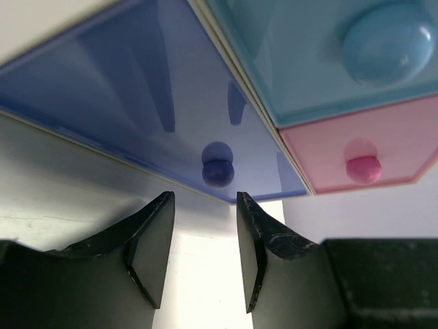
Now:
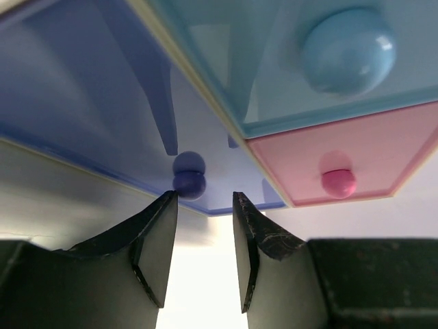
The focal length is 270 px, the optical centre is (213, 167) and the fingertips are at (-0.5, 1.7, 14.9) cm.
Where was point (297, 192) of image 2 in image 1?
[320, 180]
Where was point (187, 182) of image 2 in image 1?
[215, 171]
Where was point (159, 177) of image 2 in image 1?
[188, 166]
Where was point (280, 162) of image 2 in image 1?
[306, 150]
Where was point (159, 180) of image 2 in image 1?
[189, 170]
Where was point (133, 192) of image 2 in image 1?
[164, 181]
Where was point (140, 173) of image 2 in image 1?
[170, 163]
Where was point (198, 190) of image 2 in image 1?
[226, 178]
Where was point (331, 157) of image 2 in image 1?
[357, 145]
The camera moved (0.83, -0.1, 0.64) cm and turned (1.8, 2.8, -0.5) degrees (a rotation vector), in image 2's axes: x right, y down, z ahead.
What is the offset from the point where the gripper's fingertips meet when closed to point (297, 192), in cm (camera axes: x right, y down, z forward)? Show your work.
In image 1: (320, 180)
Lens distortion: small
Without the rotation = (320, 180) rotated by (-1.8, -2.8, 0.5) degrees = (305, 189)
Shift in x = 305 − 297 = 8 px, too small to triangulate
Estimated depth ≈ 18.7 cm
Right of the camera = (x − centre x) × depth ÷ focal length = (297 − 213) × 18.7 ÷ 270 = 5.8 cm
Down from the camera = (y − centre y) × depth ÷ focal length = (192 − 167) × 18.7 ÷ 270 = 1.7 cm
Offset = (right, down, depth) − fingertips = (5.8, 1.7, 18.7) − (-0.5, 1.7, 14.9) = (6.3, 0.0, 3.8) cm
Between the fingers? no
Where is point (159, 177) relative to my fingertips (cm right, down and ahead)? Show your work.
In image 1: (188, 166)
Lens distortion: small
Without the rotation = (188, 166) rotated by (-1.8, -2.8, 0.5) degrees = (175, 174)
Shift in x = 175 − 159 = 16 px
Pixels from centre = 175 − 213 = -38 px
Depth = (focal length × move right − pixels from centre × move ahead) ÷ shift = (270 × 0.83 − (-38) × 0.64) ÷ 16 = (224.1 − (-24.32)) ÷ 16 = 248.42 ÷ 16 = 15.5 cm
Right of the camera = (x − centre x) × depth ÷ focal length = (159 − 213) × 15.5 ÷ 270 = -3.1 cm
Down from the camera = (y − centre y) × depth ÷ focal length = (177 − 167) × 15.5 ÷ 270 = 0.6 cm
Offset = (right, down, depth) − fingertips = (-3.1, 0.6, 15.5) − (-0.5, 1.7, 14.9) = (-2.6, -1.1, 0.6) cm
Between the fingers? maybe
